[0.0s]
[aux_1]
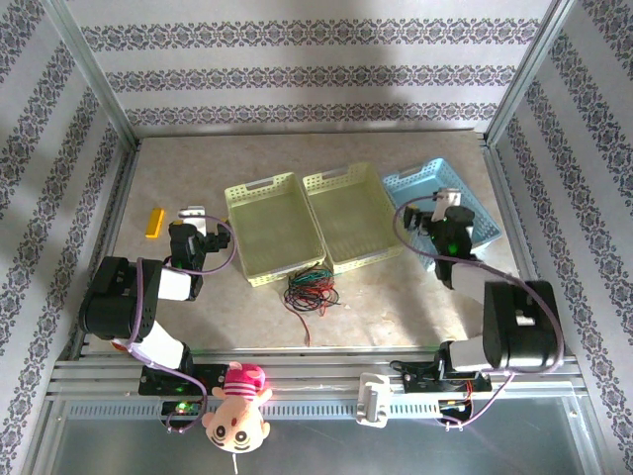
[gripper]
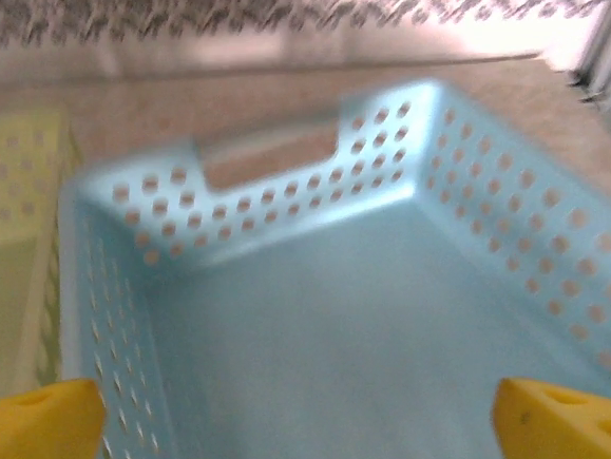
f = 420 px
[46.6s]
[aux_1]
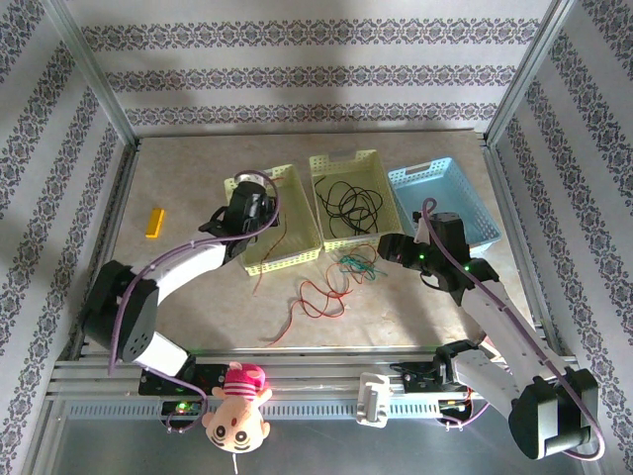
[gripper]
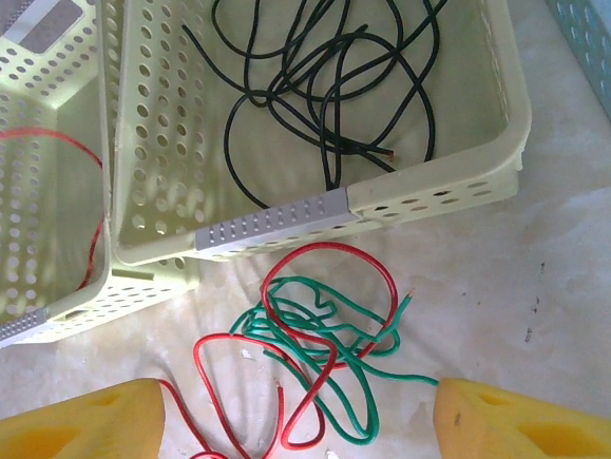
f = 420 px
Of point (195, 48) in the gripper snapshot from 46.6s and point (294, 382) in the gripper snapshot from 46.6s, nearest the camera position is point (294, 382) in the gripper snapshot from 46.6s.
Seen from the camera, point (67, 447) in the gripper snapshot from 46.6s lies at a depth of 6.1 centimetres.
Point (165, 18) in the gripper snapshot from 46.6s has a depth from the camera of 29.7 centimetres.
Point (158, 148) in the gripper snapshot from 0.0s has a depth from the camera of 20.6 centimetres.
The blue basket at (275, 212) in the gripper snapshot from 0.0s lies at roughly 26.0 centimetres from the camera.
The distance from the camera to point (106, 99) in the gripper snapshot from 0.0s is 40.6 centimetres.
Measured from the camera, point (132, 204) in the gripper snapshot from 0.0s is 21.1 centimetres away.
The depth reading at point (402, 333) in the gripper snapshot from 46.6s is 21.9 centimetres.
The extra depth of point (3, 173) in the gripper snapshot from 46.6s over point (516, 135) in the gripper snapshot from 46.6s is 26.5 centimetres.
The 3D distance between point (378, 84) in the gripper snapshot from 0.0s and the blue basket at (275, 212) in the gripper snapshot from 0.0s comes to 21.0 centimetres.
